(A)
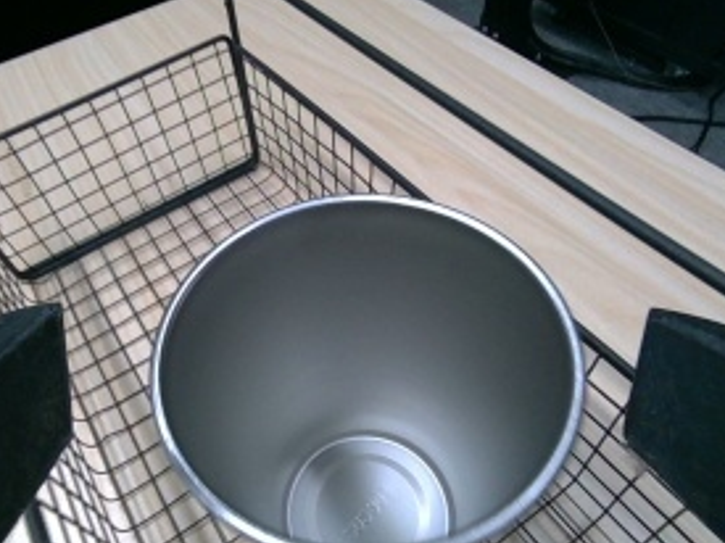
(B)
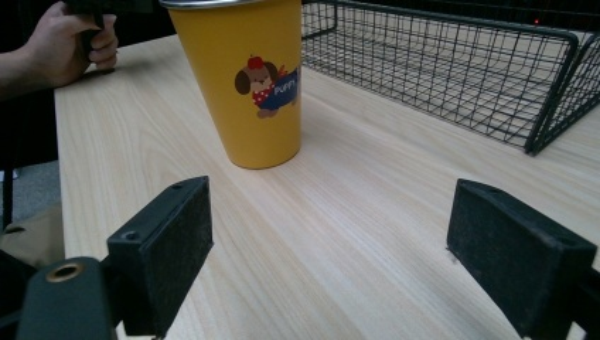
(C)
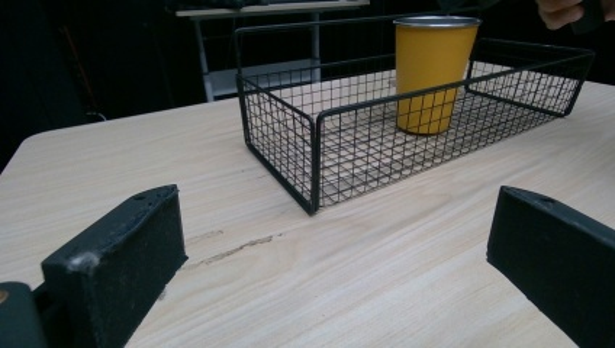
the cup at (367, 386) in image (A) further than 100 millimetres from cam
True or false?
true
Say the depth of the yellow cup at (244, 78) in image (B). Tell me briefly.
Somewhere near 178 millimetres.
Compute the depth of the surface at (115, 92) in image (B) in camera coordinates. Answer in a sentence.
It's roughly 374 millimetres from the lens.
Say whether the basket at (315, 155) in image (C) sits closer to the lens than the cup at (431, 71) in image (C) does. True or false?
true
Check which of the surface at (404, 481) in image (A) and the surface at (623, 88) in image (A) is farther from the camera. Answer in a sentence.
It's the surface at (623, 88) in image (A).
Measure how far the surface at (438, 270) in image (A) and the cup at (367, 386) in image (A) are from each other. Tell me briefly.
Around 59 millimetres, point to point.
